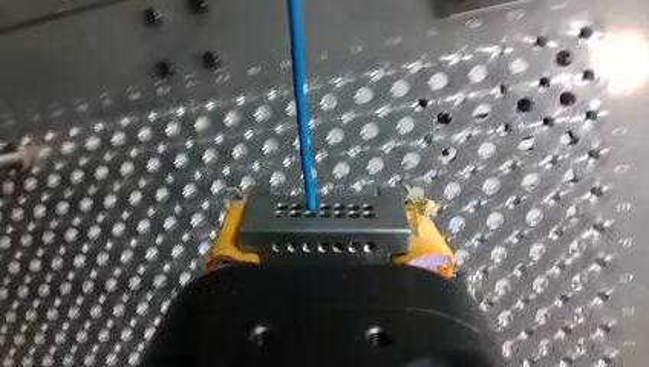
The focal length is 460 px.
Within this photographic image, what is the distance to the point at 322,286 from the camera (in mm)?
82

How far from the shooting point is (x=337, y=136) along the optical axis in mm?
263

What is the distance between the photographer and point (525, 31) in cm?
22.8

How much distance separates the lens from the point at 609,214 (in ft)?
0.790

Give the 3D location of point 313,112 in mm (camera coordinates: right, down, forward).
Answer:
(-6, -44, 263)

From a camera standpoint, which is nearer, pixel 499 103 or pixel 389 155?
pixel 499 103

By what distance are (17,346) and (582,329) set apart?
0.408m

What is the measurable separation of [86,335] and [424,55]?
1.029ft

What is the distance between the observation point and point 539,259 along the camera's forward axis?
255 millimetres

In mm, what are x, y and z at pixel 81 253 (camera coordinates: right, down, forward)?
(-171, 45, 327)

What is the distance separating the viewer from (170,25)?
0.268 metres

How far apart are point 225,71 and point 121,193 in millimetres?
113

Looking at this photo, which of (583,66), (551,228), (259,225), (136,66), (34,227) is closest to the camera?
(259,225)

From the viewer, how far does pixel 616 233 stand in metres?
0.242

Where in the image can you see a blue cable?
[302,98]

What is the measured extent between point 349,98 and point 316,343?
7.89 inches

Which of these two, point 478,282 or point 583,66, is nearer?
point 583,66

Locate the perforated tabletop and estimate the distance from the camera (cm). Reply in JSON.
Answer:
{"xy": [498, 153], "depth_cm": 24.6}

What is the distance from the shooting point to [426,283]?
3.29 inches
